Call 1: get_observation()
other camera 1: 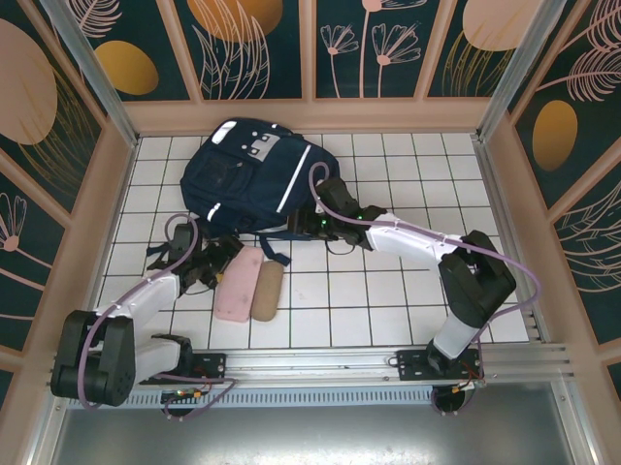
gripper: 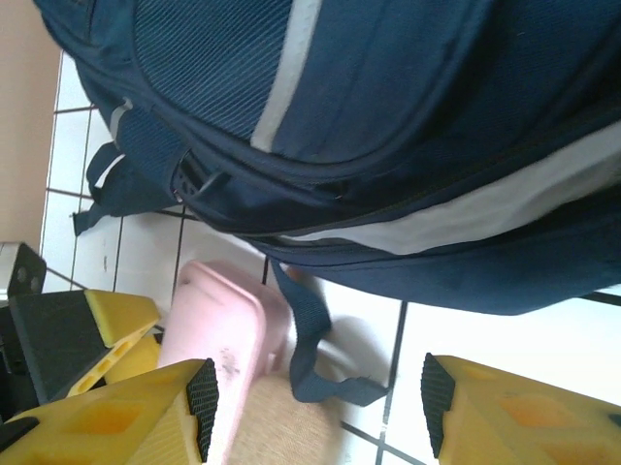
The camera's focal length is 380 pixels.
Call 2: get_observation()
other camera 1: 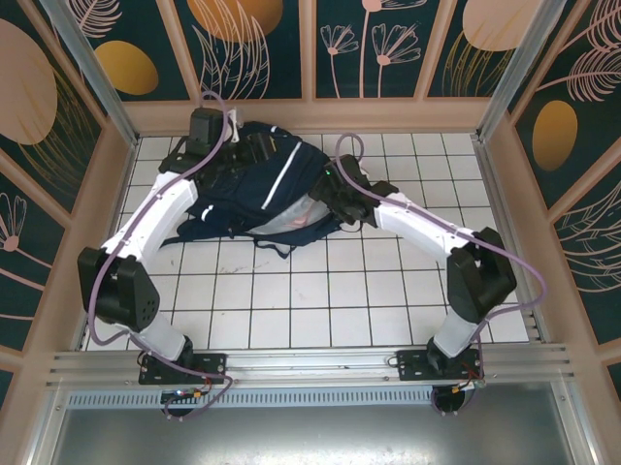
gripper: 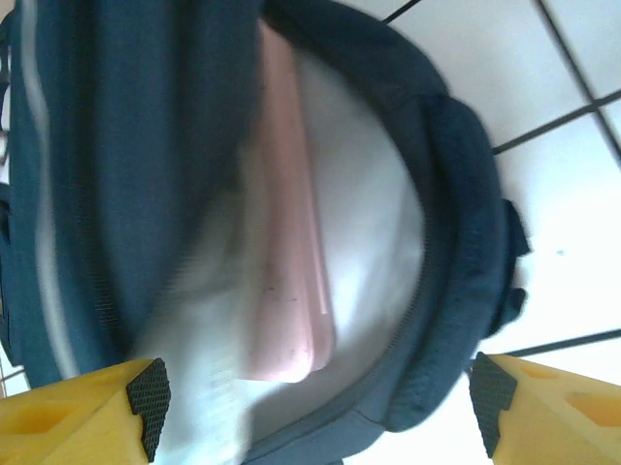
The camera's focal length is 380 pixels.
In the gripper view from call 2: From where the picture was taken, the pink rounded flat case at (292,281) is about 21.7 centimeters away.
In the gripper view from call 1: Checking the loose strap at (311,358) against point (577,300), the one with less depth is point (577,300).
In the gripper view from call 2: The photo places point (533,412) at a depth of 6.7 centimeters.
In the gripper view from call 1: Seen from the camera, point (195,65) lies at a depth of 15.7 centimeters.
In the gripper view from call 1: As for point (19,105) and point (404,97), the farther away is point (19,105).
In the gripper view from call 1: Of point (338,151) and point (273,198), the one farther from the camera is point (273,198).
